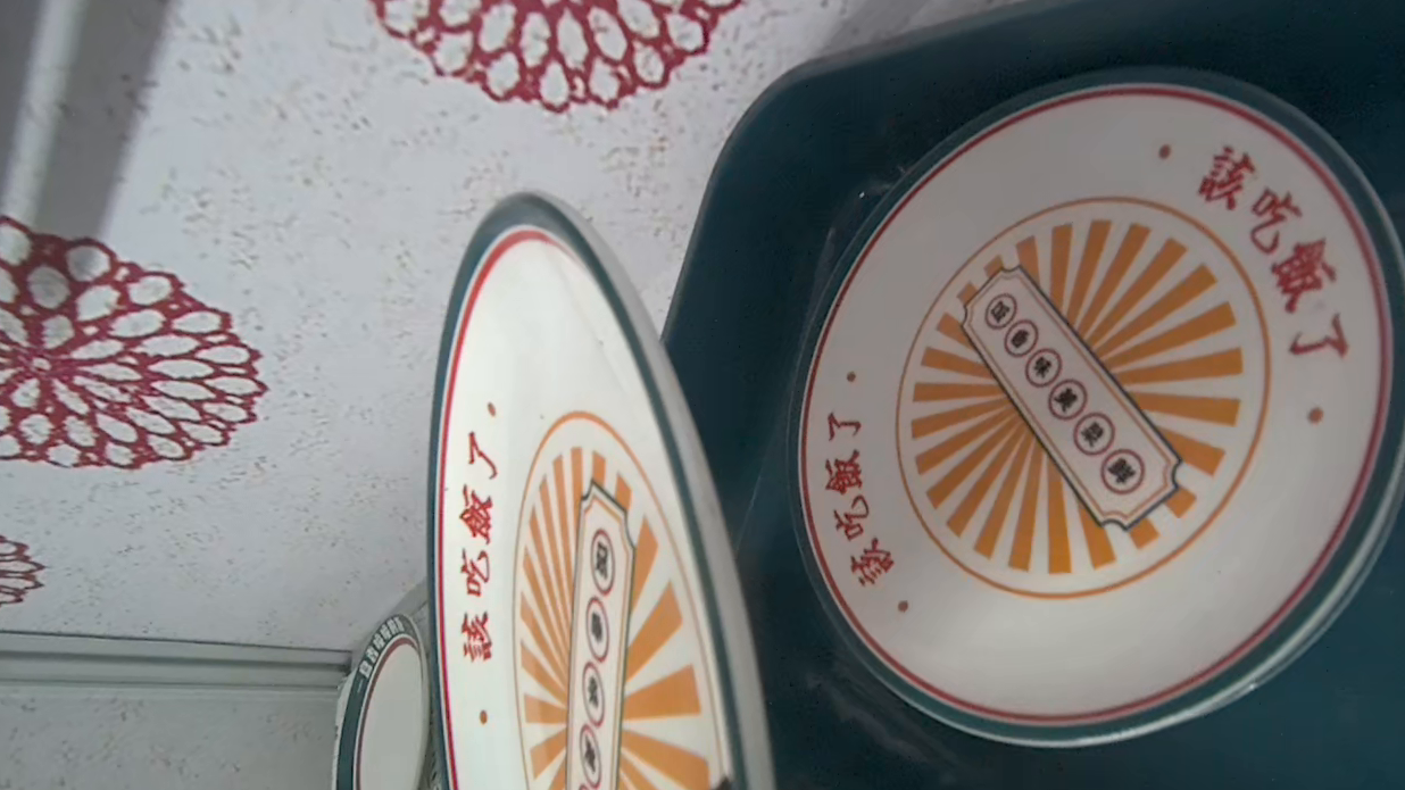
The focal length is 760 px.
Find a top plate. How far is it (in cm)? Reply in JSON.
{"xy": [1106, 434], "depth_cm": 20.8}
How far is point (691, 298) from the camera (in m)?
0.332
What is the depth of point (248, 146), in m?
0.351
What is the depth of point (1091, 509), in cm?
20.6
